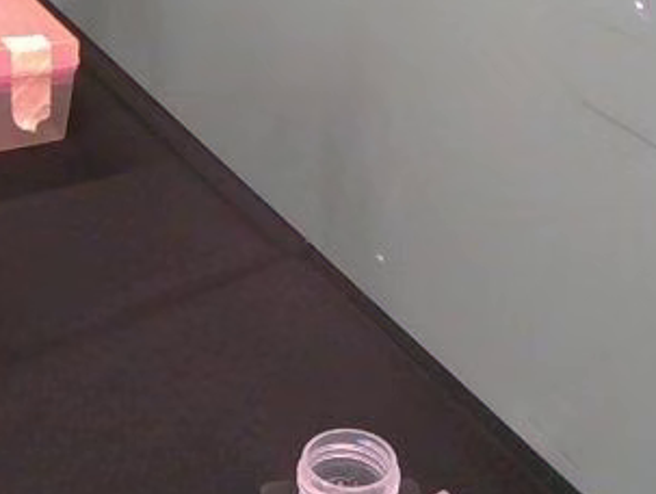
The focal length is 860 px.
Measured from the camera, point (412,139) is 812 mm away.
The camera sees point (412,144) at a depth of 813 mm.
Subtracting the depth of point (451,488) from that of point (89,209) gives 68 mm.
The camera sees point (126,410) at a depth of 310 mm.
